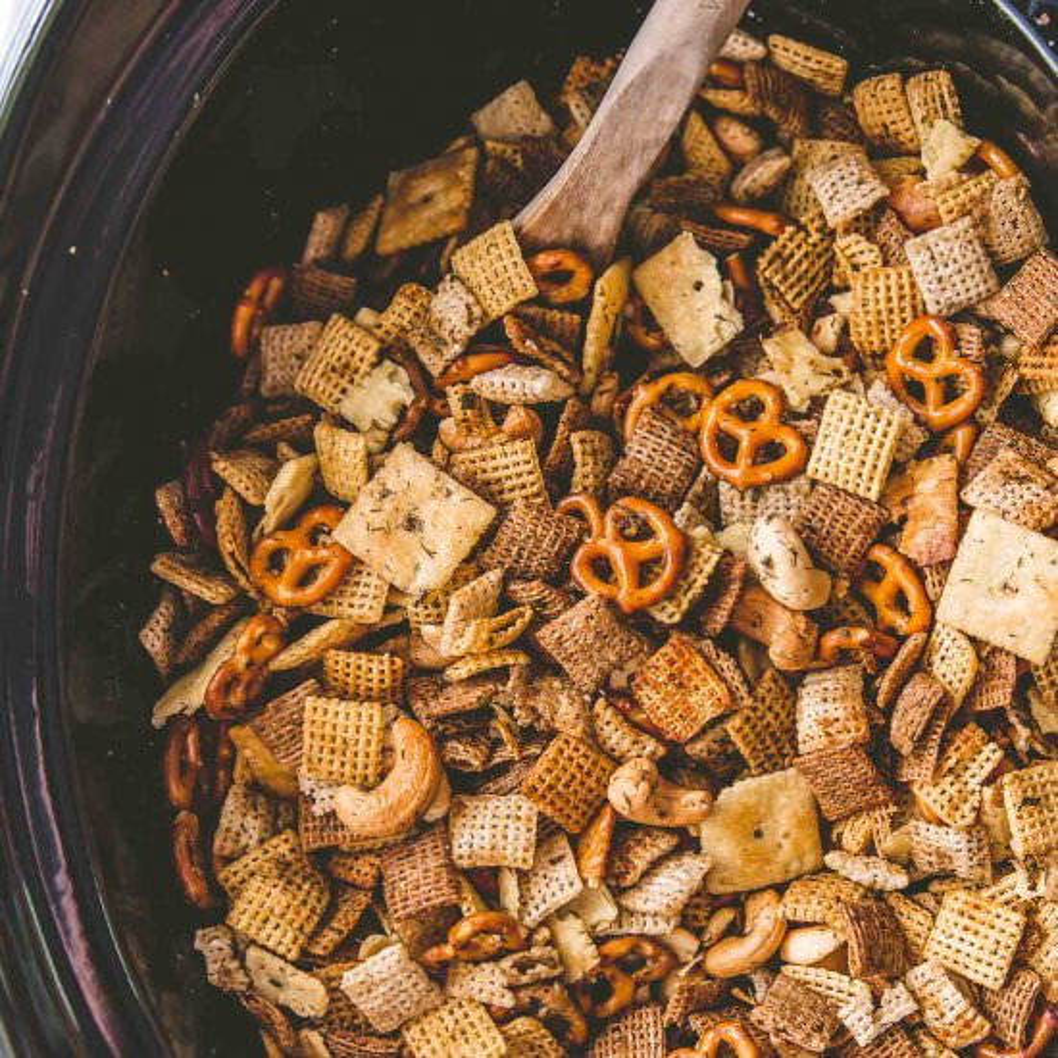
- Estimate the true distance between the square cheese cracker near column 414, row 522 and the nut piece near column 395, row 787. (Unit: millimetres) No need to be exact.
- 57 mm.
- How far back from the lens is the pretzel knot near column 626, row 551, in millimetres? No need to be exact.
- 420 mm.
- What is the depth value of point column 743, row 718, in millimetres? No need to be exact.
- 423 mm.
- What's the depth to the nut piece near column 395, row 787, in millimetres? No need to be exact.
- 418 mm.
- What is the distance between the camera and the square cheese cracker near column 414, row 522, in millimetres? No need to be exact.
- 428 mm.
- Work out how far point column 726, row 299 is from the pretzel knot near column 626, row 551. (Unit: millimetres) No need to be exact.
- 62 mm.
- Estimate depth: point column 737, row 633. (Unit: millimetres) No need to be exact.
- 436 mm.
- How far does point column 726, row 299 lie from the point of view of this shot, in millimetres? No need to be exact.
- 437 mm.
